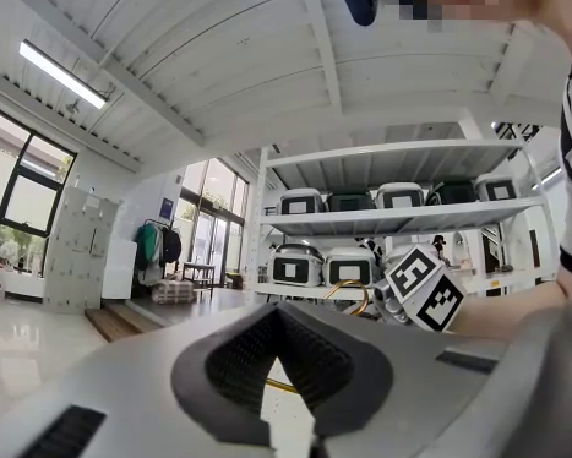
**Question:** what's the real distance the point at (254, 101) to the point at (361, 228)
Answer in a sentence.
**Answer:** As the crow flies, the point at (254, 101) to the point at (361, 228) is 174 cm.

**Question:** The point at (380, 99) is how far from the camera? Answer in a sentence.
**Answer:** Seen from the camera, the point at (380, 99) lies at a depth of 165 cm.

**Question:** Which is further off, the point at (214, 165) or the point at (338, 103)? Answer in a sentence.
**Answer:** Checking the point at (214, 165) against the point at (338, 103), the farther from the camera turns out to be the point at (214, 165).

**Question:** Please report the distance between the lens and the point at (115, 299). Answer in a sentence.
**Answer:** Relative to the camera, the point at (115, 299) sits at a depth of 221 cm.

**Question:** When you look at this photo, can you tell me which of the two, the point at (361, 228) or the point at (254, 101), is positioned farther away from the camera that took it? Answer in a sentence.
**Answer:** Depth comparison of the point at (361, 228) and the point at (254, 101): the farther is the point at (254, 101).

